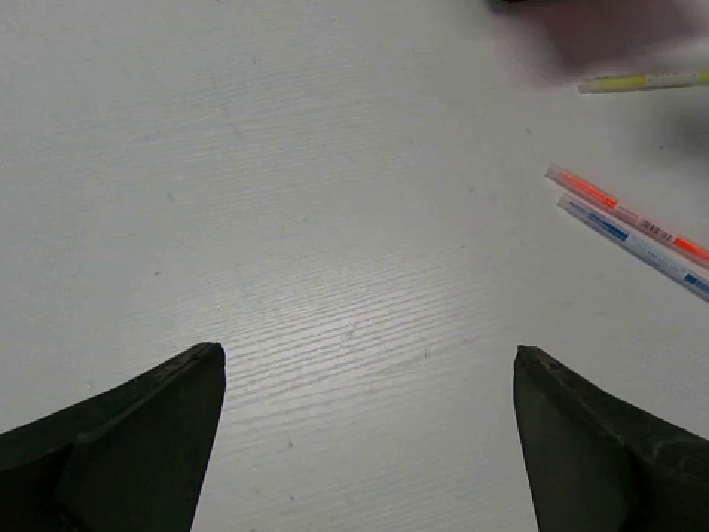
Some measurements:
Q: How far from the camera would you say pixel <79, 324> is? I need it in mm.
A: Approximately 348 mm
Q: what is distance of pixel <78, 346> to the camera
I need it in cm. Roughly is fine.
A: Approximately 34 cm
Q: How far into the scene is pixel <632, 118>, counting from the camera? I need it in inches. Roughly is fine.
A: Approximately 17 in
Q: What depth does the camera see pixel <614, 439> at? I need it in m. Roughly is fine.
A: Approximately 0.08 m
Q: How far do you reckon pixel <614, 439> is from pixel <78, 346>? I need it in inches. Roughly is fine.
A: Approximately 13 in
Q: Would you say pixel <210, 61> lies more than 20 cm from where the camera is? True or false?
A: True
